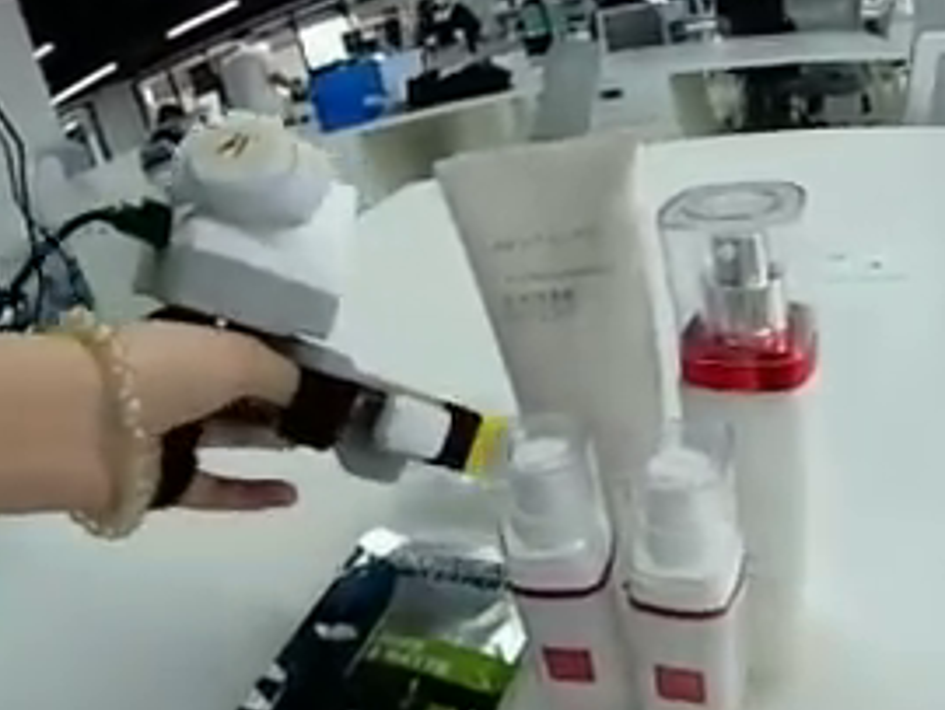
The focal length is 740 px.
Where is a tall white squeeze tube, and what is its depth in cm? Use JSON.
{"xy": [547, 218], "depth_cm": 20.1}
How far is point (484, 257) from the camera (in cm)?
21.5
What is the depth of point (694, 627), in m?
0.181
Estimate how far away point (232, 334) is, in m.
0.249
